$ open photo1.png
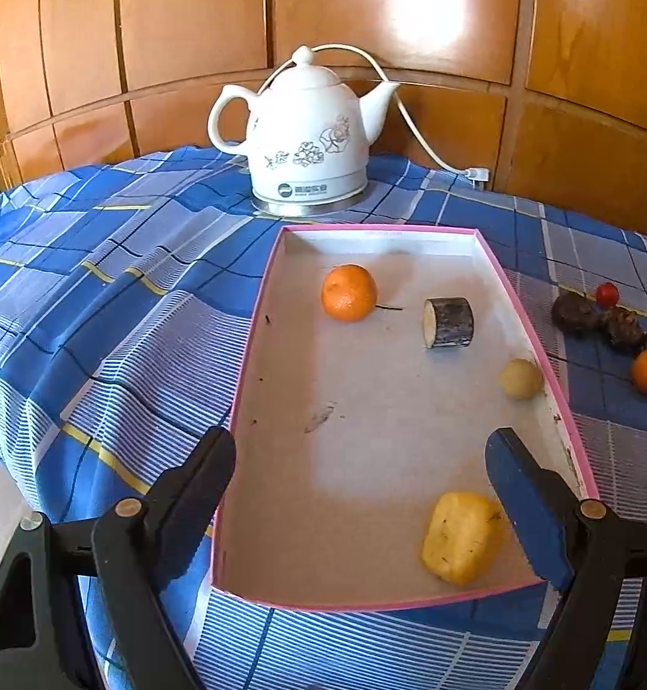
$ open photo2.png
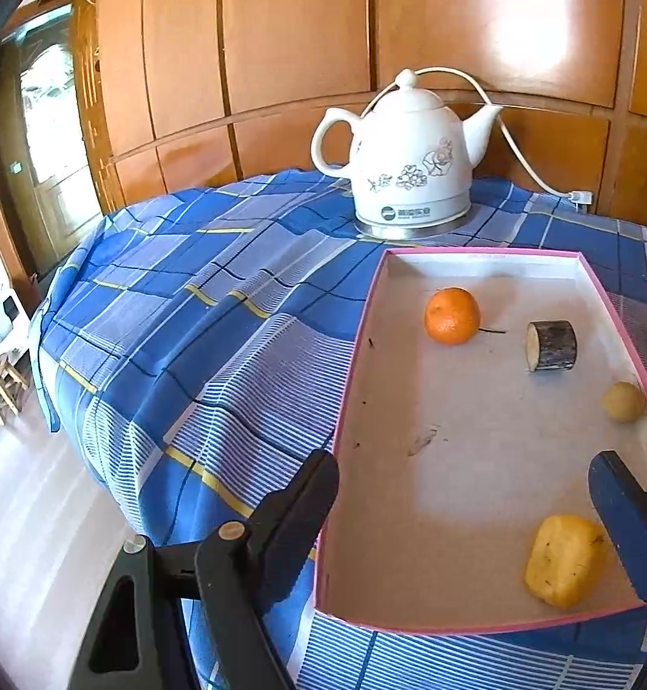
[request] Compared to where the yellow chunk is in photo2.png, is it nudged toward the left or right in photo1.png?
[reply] left
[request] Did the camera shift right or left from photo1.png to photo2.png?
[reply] left
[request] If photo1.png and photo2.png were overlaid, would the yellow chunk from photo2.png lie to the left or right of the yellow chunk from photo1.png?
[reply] right
